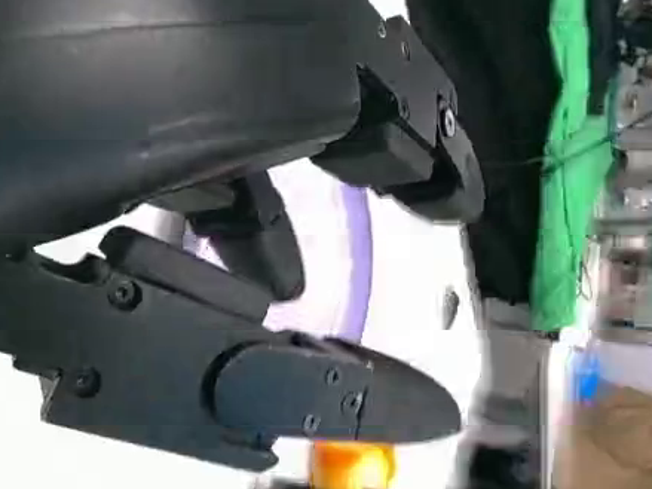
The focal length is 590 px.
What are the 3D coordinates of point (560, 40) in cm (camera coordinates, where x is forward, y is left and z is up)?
(78.5, -31.7, 27.6)

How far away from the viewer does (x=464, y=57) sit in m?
0.82

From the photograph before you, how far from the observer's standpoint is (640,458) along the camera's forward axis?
116.3cm

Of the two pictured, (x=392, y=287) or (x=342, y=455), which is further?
(x=392, y=287)

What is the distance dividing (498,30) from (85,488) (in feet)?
2.45

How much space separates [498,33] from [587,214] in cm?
44.7

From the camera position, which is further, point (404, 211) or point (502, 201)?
point (502, 201)

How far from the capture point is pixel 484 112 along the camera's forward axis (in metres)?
0.86

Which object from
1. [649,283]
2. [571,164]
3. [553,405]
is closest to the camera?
[571,164]

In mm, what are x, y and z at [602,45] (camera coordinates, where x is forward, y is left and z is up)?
(1068, -511, 370)

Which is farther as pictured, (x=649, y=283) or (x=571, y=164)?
(x=649, y=283)

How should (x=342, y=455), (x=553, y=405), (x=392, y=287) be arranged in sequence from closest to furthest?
(x=342, y=455) < (x=392, y=287) < (x=553, y=405)

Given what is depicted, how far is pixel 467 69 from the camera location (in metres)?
0.83

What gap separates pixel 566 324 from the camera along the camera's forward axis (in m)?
0.97

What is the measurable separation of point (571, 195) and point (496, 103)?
0.21 meters

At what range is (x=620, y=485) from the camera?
1171 millimetres

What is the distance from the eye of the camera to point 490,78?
0.83 metres

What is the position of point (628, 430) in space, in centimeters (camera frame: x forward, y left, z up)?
(119.7, -65.8, -40.4)

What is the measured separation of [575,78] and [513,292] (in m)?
0.36

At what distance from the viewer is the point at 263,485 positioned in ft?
1.21

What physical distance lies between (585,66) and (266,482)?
884 millimetres

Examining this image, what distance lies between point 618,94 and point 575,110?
0.51m

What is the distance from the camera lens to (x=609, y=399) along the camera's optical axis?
125.8cm
